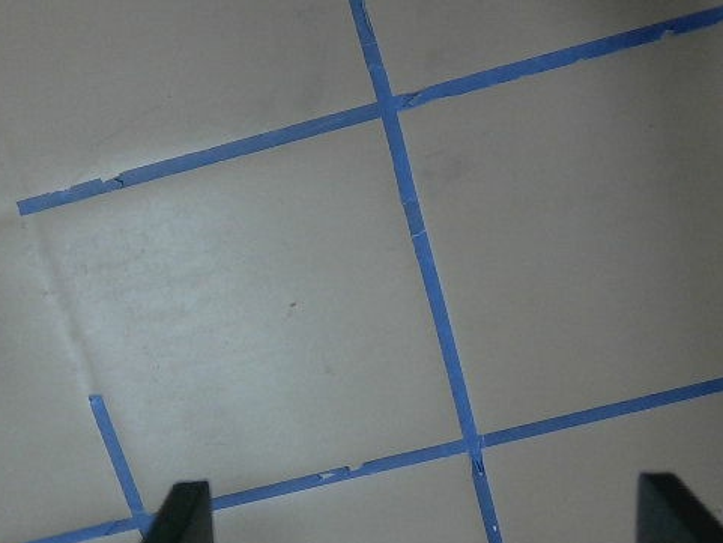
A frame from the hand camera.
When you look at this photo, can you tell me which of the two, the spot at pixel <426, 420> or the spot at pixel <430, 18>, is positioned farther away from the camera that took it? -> It's the spot at pixel <426, 420>.
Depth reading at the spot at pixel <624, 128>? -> Roughly 17.0 in.
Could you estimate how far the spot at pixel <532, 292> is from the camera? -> I'd estimate 18.2 in.
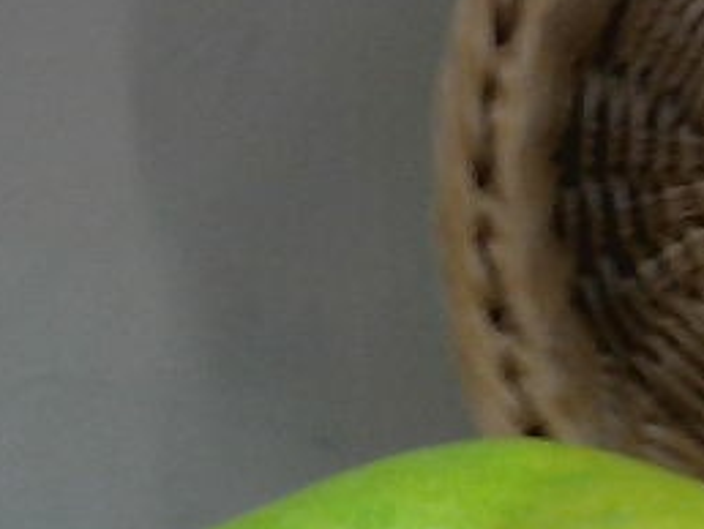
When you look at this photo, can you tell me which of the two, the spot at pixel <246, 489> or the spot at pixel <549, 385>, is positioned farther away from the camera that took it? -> It's the spot at pixel <246, 489>.
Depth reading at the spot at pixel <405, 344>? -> Roughly 12.0 in.
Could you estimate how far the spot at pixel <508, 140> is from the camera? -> I'd estimate 9.3 in.
